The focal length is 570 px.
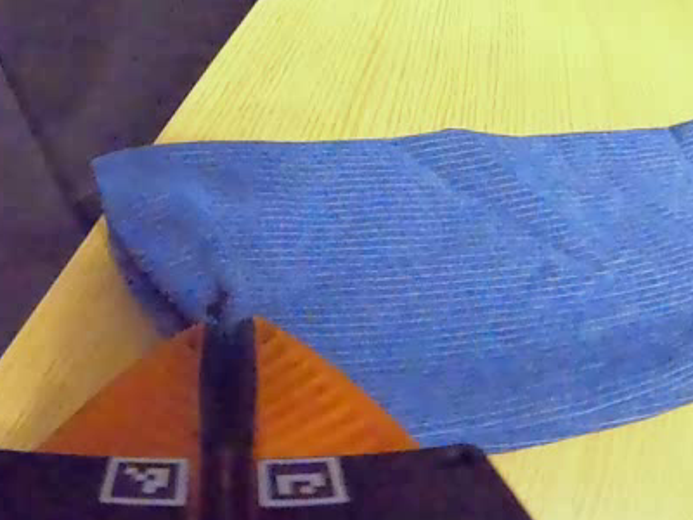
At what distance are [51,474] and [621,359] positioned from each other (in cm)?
16.3

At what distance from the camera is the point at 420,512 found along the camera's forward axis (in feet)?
0.219

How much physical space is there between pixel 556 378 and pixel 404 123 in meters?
0.125

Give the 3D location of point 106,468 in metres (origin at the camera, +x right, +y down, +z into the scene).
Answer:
(-0.032, 0.037, 0.071)

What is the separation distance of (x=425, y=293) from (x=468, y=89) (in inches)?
4.59

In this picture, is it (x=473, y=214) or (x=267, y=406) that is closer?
(x=267, y=406)

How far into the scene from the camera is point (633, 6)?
0.959 ft

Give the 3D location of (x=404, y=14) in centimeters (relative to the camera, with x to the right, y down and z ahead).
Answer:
(3.5, -13.8, 25.5)

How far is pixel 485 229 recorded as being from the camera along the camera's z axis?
0.613ft

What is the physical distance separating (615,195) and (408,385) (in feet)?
0.395

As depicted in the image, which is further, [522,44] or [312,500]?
[522,44]

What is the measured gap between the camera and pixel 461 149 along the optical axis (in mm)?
204

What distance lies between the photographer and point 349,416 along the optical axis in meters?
0.098

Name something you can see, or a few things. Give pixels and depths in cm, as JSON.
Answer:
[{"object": "yellow wooden tabletop", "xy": [433, 54], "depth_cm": 24.1}]

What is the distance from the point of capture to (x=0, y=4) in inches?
11.61

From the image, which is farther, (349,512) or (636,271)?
(636,271)

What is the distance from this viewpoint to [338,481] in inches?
2.89

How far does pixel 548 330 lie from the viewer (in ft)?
0.555
